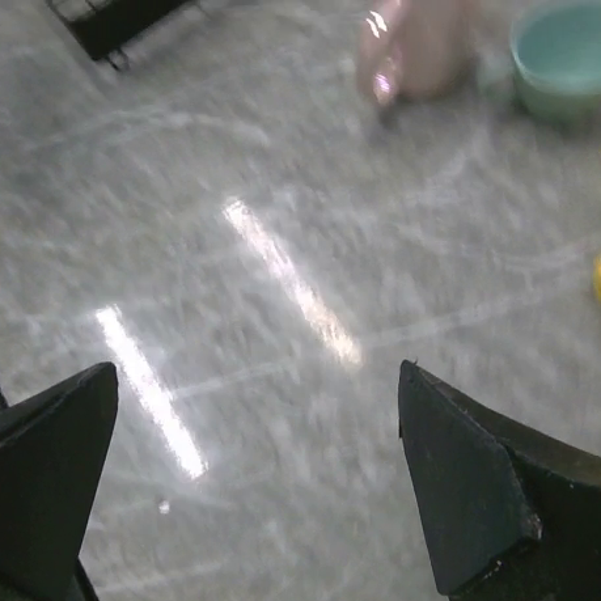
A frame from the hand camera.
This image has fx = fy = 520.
How far must I push the gripper forward so the fingertips line up with the pink mug near (415, 42) (centimetres)?
Answer: 32.6 cm.
I need the distance between the fingertips and the black dish rack near (101, 25). I need it in centimetres.
Answer: 44.4 cm.
In the approach direction, what's the distance between the fingertips and the grey-green mug near (579, 51) (centimetres)?
Answer: 33.7 cm.
What is the lateral distance, with direction, from the gripper tips to the grey-green mug near (579, 51) (centimetres)?
Answer: Right: 24.5 cm.
